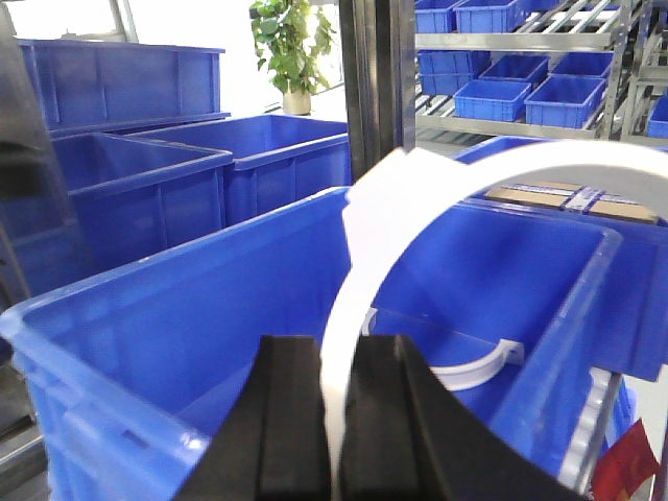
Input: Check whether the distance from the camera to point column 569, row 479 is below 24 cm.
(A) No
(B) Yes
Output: (A) No
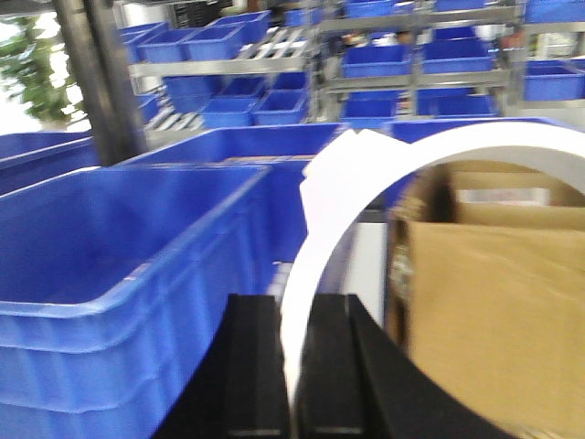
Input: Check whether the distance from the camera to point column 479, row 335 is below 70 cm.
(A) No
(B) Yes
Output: (B) Yes
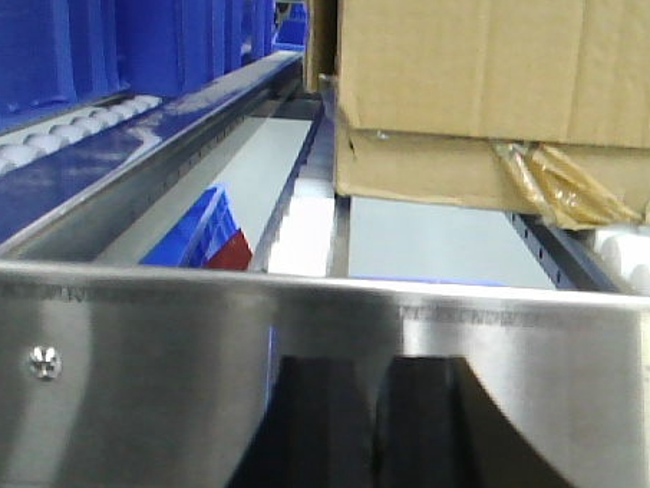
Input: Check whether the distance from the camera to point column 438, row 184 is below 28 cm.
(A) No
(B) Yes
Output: (A) No
